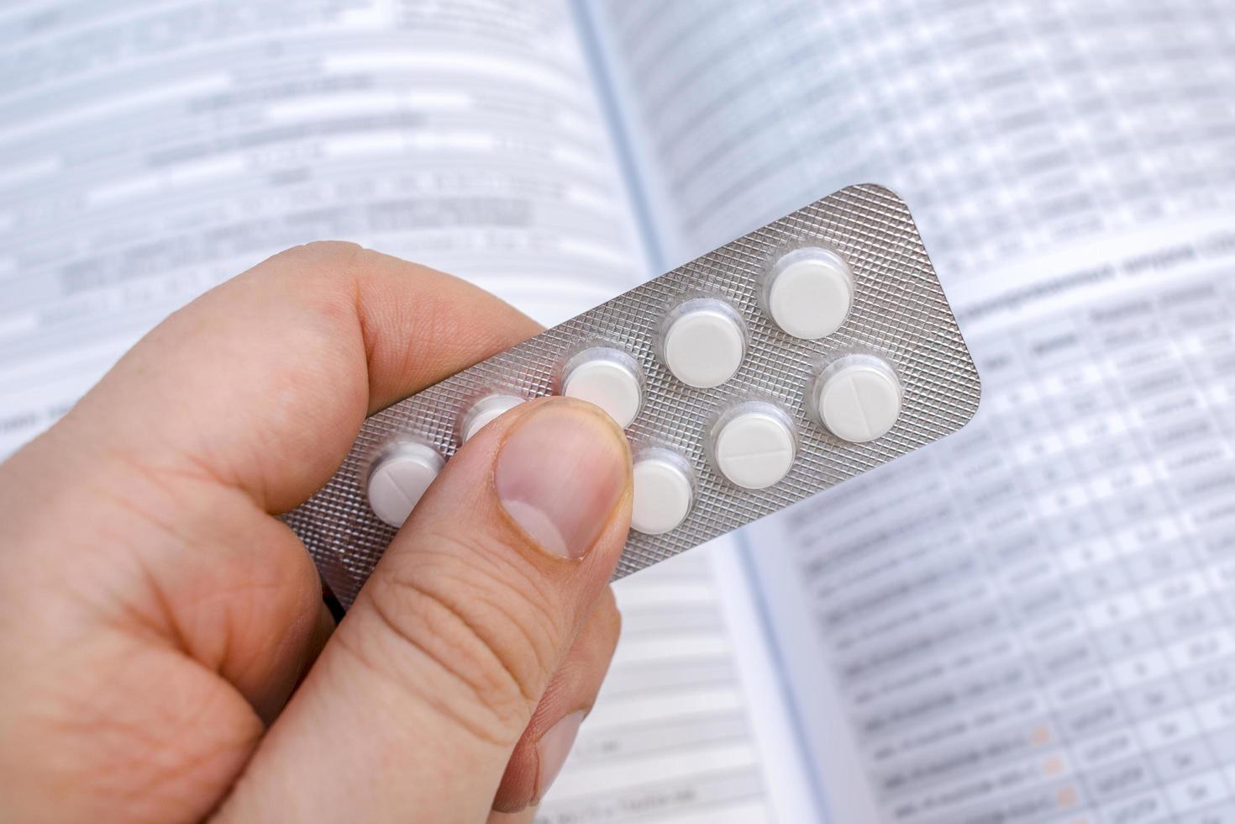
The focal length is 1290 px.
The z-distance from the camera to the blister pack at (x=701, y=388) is 13.5 cm.
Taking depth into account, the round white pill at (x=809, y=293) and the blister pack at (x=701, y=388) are 1.5 cm apart.
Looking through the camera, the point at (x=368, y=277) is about 14.0 cm away.
